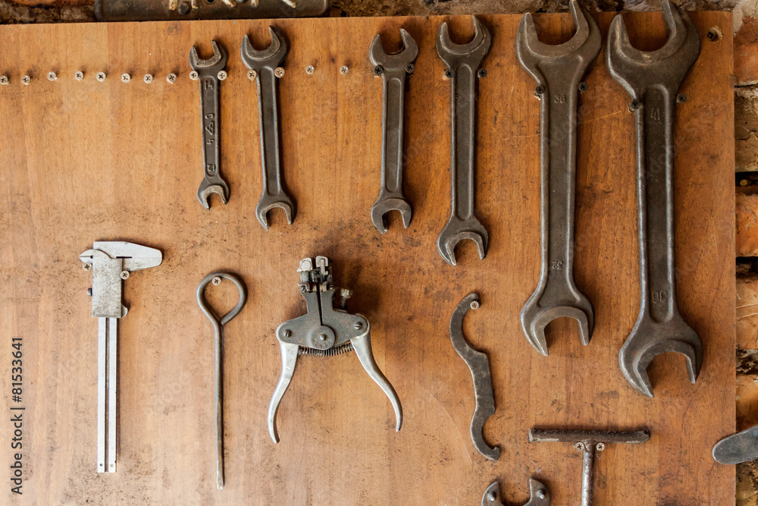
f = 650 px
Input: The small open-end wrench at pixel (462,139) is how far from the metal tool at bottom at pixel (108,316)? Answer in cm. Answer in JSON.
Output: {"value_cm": 38.6}
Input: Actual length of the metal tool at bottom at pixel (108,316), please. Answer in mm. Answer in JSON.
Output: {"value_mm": 227}
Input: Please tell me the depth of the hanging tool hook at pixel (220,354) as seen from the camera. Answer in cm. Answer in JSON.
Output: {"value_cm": 64.3}
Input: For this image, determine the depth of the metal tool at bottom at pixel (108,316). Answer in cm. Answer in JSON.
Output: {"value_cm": 64.3}
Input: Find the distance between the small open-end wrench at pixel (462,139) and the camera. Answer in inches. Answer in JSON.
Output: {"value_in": 24.3}
